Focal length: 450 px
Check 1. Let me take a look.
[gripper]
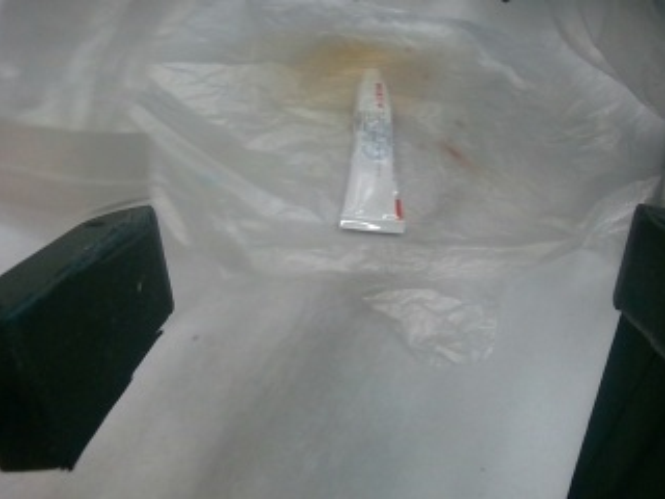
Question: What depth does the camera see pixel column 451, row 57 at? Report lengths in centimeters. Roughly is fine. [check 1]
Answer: 35 cm.

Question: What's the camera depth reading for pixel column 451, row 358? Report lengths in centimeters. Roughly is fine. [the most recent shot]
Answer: 20 cm.

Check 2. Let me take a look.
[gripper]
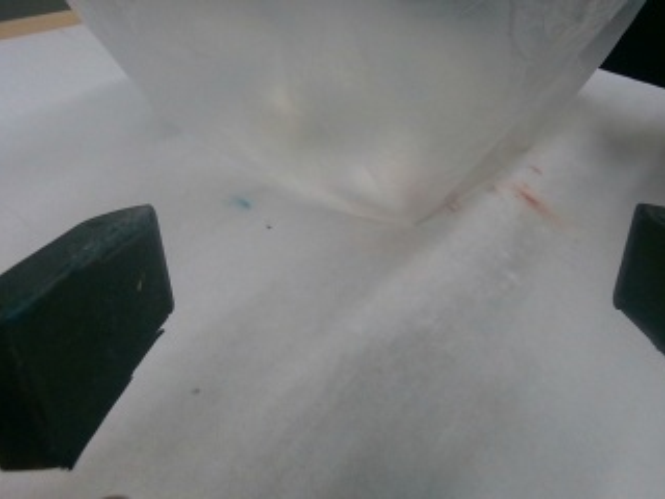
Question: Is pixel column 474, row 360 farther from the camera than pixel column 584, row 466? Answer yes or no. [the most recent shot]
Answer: Yes.

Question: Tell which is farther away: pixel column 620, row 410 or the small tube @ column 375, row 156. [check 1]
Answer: The small tube @ column 375, row 156.

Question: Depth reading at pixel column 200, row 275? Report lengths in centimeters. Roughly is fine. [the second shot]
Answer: 19 cm.

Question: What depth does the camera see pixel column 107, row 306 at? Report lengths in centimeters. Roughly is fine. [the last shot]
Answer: 7 cm.

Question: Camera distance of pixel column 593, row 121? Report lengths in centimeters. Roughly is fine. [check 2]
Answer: 30 cm.

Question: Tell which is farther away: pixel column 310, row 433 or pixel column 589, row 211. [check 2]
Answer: Pixel column 589, row 211.

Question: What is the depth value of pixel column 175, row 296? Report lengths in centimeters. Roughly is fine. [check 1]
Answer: 21 cm.

